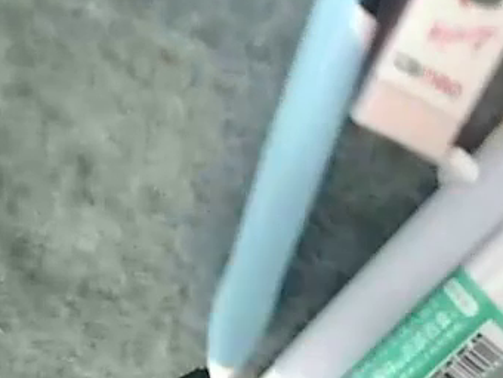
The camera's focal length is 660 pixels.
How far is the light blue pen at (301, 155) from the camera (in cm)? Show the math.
Physical size: about 1.1 cm
Endpoints: (266, 142), (325, 164)
Size in the image = sqrt((325 - 266)^2 + (164 - 142)^2) = 63 px
Distance from the camera = focal length * physical size / size in the image = 660 * 1.1 / 63 = 11.5 cm
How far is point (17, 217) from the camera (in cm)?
12.8
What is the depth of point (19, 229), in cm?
12.9
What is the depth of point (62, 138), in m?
0.122
